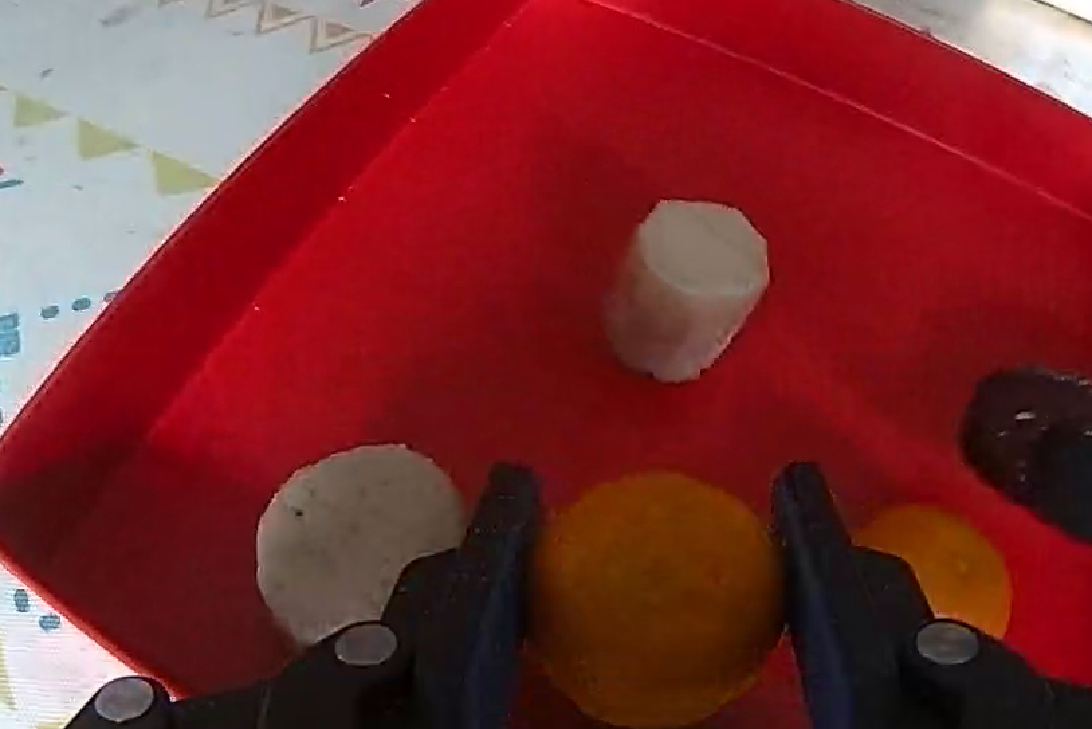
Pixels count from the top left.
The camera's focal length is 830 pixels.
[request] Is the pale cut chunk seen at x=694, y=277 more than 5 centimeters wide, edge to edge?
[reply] No.
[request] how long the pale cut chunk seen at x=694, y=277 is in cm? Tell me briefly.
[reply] I'd guess 3.8 centimeters.
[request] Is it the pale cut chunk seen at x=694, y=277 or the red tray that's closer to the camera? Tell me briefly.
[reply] The pale cut chunk is in front.
